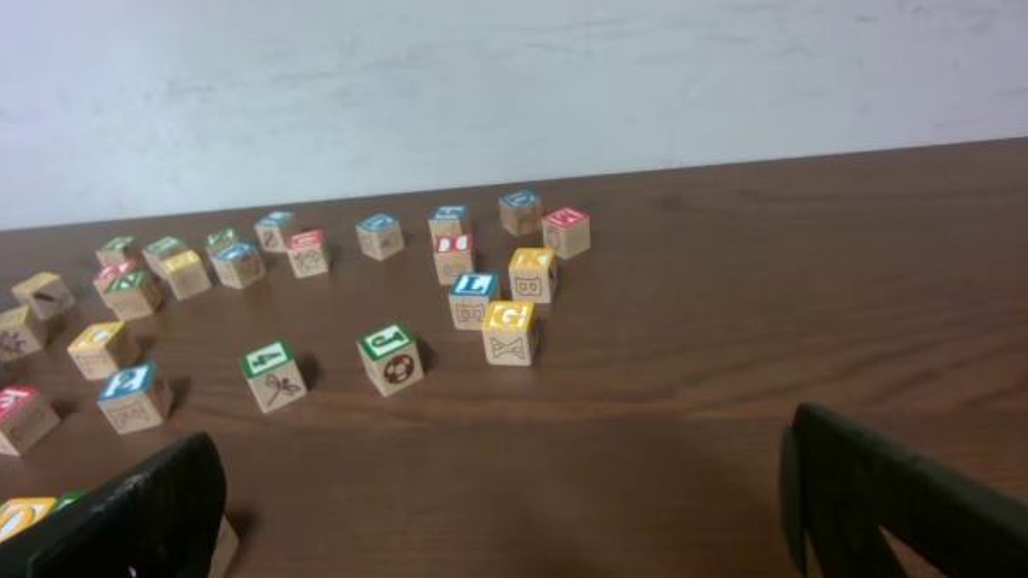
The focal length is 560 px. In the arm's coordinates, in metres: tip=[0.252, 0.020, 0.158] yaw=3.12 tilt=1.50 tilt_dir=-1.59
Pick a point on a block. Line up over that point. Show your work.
Block: pixel (387, 346)
Spot straight below the gripper: below the picture
Offset right in the picture ≈ -0.081 m
Offset up in the picture ≈ 0.216 m
Picture right, in the arm's axes = (cos(yaw), sin(yaw)) = (cos(3.12), sin(3.12)) = (-1.000, 0.022)
Picture up, in the arm's axes = (-sin(yaw), cos(yaw)) = (-0.022, -1.000)
Move = offset right * picture right + offset up * picture up = -0.081 * (-1.000, 0.022) + 0.216 * (-0.022, -1.000) = (0.076, -0.218) m
New position = tip + move = (0.252, 0.020) + (0.076, -0.218) = (0.328, -0.198) m
Length of the move = sqrt(0.076^2 + (-0.218)^2) = 0.231 m
Lined up before the move (within 0.02 m)? 0.231 >= 0.02, so no
